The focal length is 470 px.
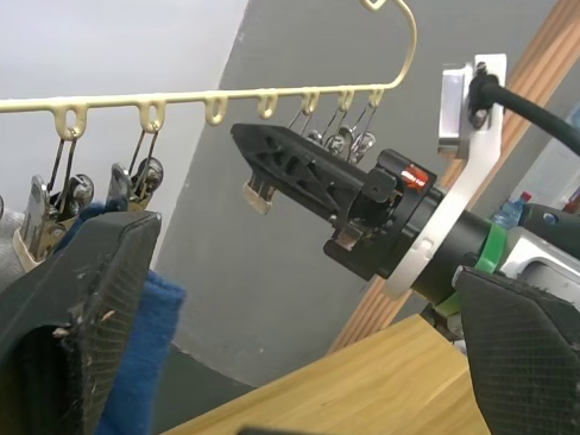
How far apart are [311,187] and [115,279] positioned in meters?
0.14

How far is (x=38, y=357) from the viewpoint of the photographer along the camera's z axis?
6.1 cm

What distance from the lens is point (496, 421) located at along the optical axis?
0.09 metres

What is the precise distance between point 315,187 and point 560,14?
47.8cm

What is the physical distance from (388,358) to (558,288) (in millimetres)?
367

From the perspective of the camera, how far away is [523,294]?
0.281ft

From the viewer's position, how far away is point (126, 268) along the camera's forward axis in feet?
0.26

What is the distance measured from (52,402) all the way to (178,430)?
0.37 metres

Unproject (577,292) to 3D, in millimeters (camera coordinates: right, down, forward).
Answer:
(117, 31, 191)

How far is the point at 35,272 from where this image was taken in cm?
6.9

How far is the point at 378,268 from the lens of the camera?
22.0cm

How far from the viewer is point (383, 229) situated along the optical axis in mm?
211

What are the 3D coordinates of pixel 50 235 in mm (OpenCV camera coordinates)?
(-93, 7, 178)

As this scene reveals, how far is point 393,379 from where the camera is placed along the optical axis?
0.51 metres

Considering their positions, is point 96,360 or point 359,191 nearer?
point 96,360

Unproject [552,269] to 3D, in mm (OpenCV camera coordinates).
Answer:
(109, 22, 195)

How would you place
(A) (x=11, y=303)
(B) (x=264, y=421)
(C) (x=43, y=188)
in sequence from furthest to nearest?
(B) (x=264, y=421) → (C) (x=43, y=188) → (A) (x=11, y=303)

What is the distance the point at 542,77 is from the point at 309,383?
0.44 metres

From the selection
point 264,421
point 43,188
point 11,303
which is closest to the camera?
point 11,303

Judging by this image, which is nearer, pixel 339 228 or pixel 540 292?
pixel 540 292

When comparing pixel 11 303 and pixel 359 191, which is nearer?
pixel 11 303

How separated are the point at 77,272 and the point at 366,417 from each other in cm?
43.7

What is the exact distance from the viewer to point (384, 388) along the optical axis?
0.49 metres
